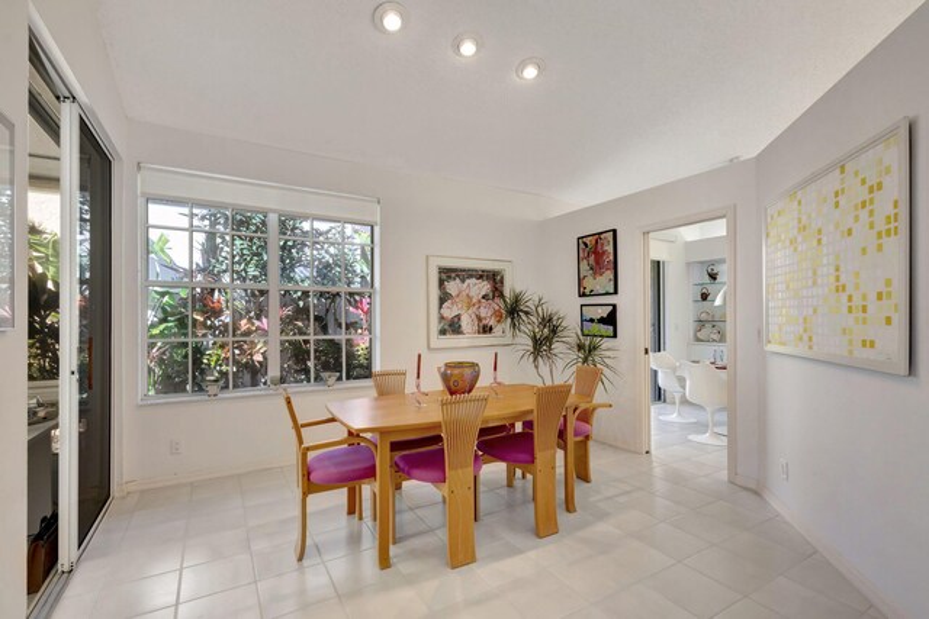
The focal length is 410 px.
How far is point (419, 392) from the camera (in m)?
2.886
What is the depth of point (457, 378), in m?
2.744
